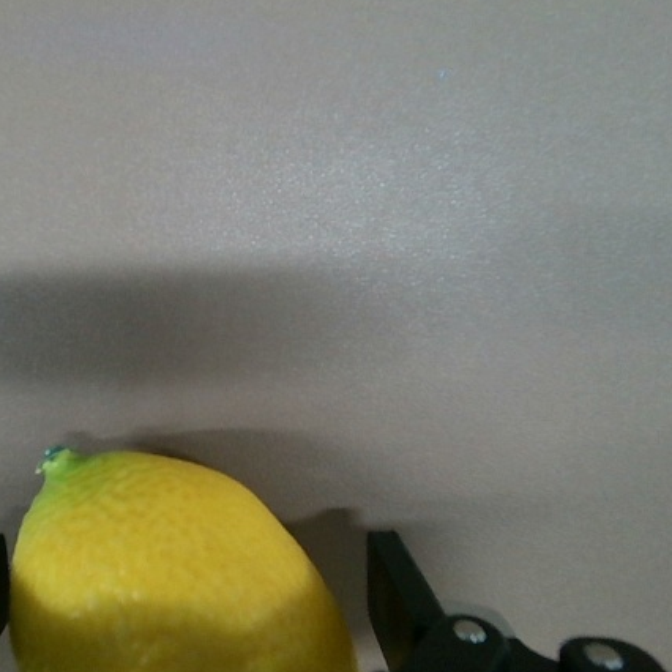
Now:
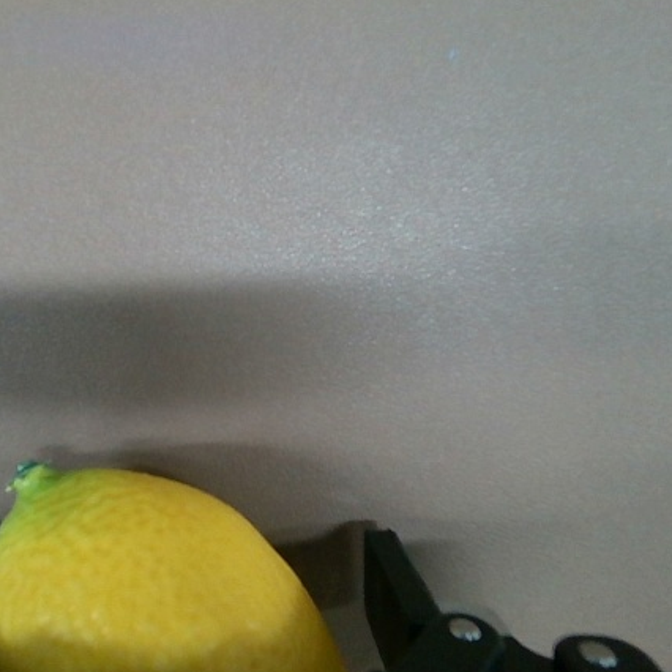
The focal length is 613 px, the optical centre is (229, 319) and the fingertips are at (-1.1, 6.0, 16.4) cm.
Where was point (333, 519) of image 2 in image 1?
[335, 504]
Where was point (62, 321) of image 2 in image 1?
[73, 306]
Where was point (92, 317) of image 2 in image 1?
[102, 303]
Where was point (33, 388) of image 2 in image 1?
[46, 374]
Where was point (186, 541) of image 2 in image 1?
[208, 512]
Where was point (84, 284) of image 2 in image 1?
[94, 278]
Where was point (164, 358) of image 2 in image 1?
[173, 348]
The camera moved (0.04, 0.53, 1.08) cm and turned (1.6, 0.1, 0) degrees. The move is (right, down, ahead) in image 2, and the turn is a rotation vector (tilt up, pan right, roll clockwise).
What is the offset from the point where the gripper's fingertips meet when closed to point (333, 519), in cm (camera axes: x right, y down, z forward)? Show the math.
Match in image 1: (335, 504)
Lens distortion: small
With the camera's turn undone = (335, 504) rotated by (-1.6, -0.1, 0) degrees = (335, 523)
Parallax in y = 523 - 519 = 4 px, too small to triangulate
Depth ≈ 14.7 cm
Right of the camera = (x - centre x) · depth / focal length = (333 - 229) · 14.7 / 613 = 2.5 cm
Down from the camera = (y - centre y) · depth / focal length = (519 - 319) · 14.7 / 613 = 4.8 cm
Offset = (right, down, depth) - fingertips = (2.5, 4.8, 14.7) - (-1.1, 6.0, 16.4) = (3.6, -1.2, -1.7) cm
Between the fingers? maybe
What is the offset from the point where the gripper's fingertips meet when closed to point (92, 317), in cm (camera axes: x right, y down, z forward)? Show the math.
Match in image 1: (102, 303)
Lens distortion: small
With the camera's turn undone = (102, 303) rotated by (-1.6, -0.1, 0) degrees = (101, 320)
Parallax in x = 101 - 92 = 9 px, too small to triangulate
Depth ≈ 14.6 cm
Right of the camera = (x - centre x) · depth / focal length = (92 - 229) · 14.6 / 613 = -3.3 cm
Down from the camera = (y - centre y) · depth / focal length = (317 - 319) · 14.6 / 613 = 0.0 cm
Offset = (right, down, depth) - fingertips = (-3.3, 0.0, 14.6) - (-1.1, 6.0, 16.4) = (-2.2, -6.0, -1.8) cm
Between the fingers? no
